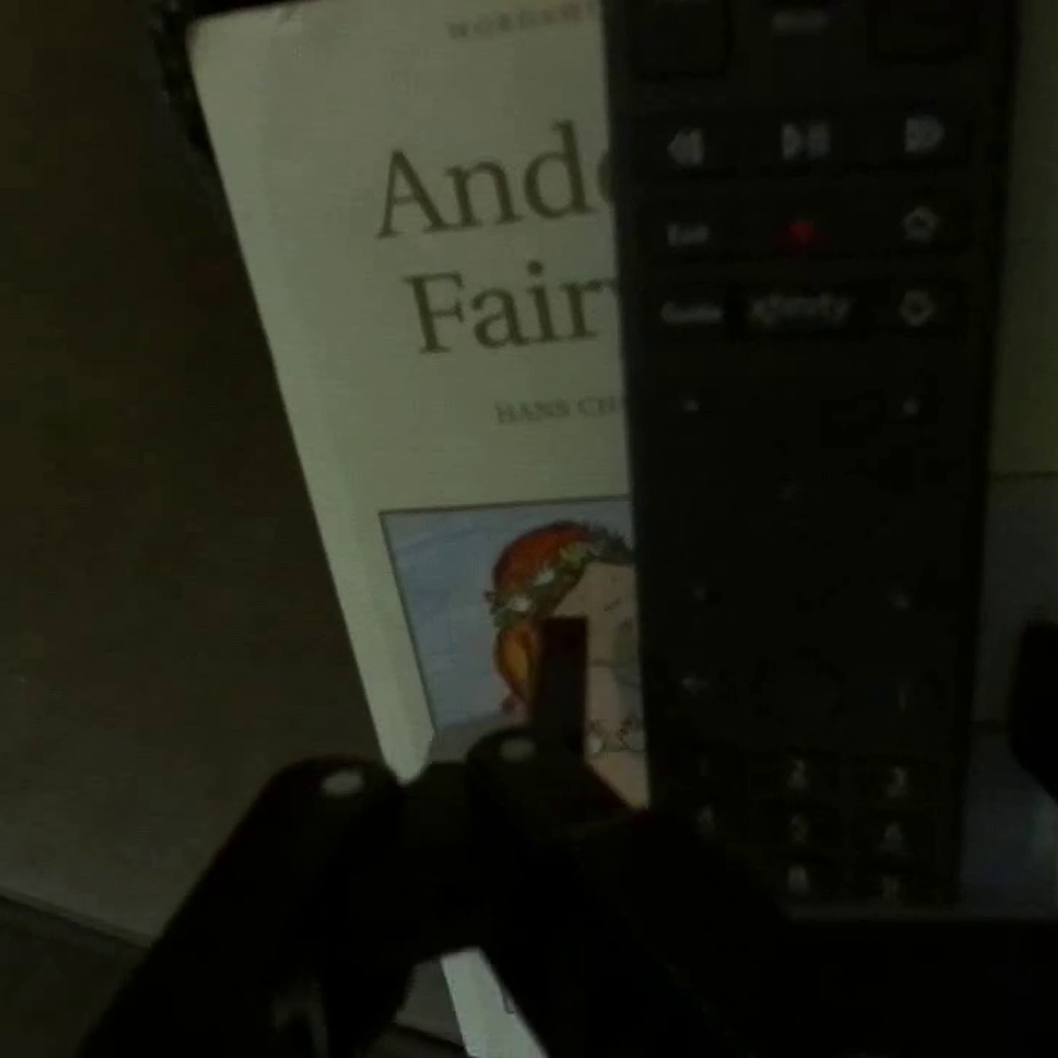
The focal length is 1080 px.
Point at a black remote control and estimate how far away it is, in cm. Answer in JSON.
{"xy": [807, 485], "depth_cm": 12.8}
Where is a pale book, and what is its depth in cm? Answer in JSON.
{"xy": [331, 265], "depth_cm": 15.5}
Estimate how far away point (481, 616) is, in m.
0.176
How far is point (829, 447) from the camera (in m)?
0.126
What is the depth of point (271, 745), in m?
0.226
